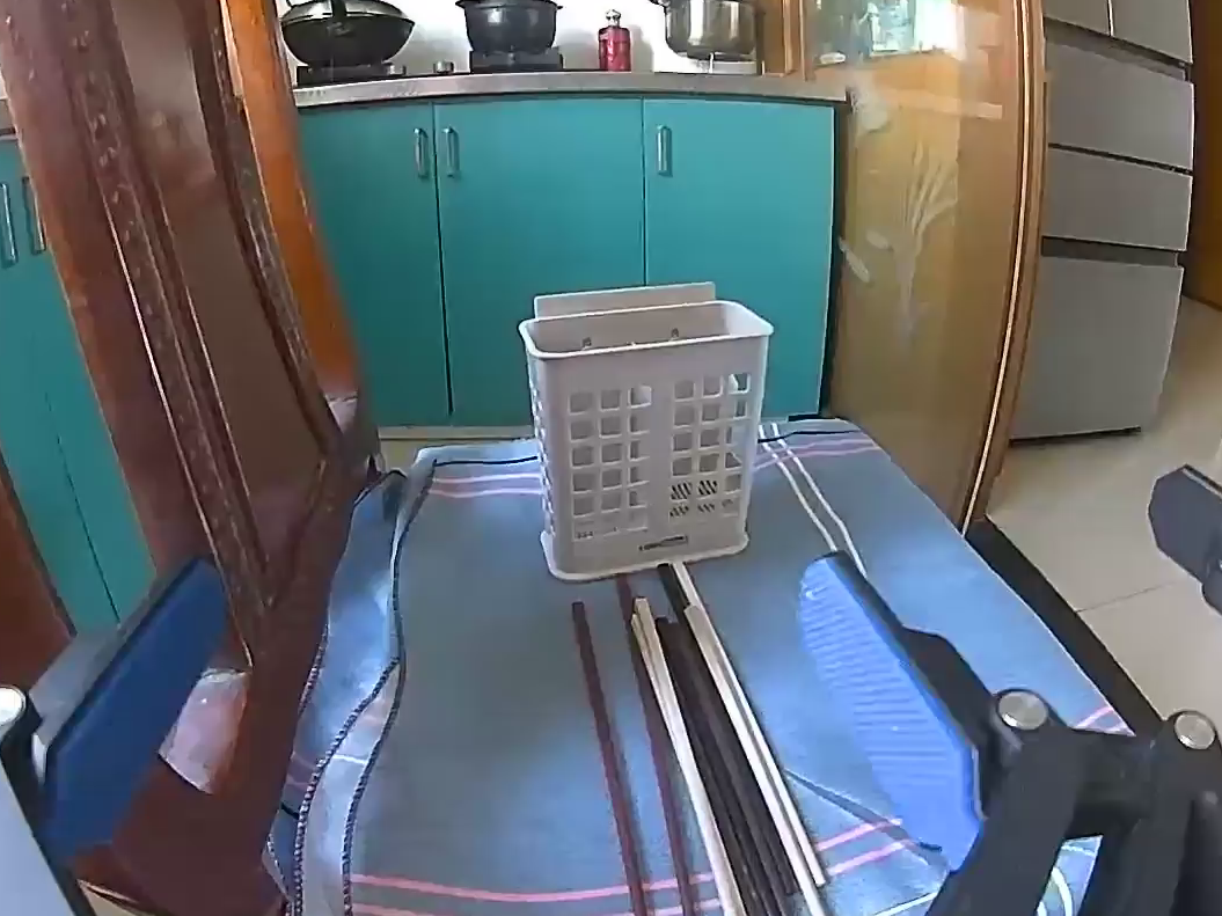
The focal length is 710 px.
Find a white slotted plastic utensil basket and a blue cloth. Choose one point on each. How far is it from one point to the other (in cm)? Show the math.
White slotted plastic utensil basket: at (644, 380), depth ≈ 38.0 cm
Blue cloth: at (458, 913), depth ≈ 20.1 cm
Gap across the image ≈ 21.0 cm
Depth gap = 38.0 - 20.1 = 17.9 cm
Straight-line distance = √(gap across the image² + depth gap²) = √(21.0² + 17.9²) = 27.6 cm
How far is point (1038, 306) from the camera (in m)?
1.22
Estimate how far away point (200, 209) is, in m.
0.28
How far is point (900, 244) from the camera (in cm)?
111.2
